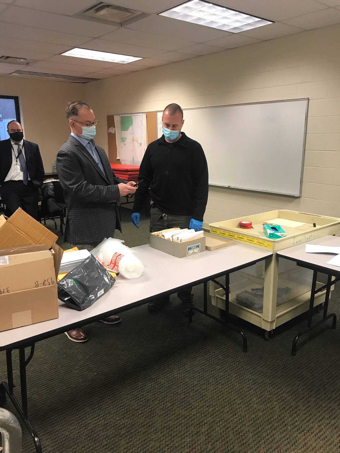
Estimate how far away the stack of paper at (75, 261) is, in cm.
176.7
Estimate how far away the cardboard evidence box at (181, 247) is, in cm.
210.2
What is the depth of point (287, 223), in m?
2.834
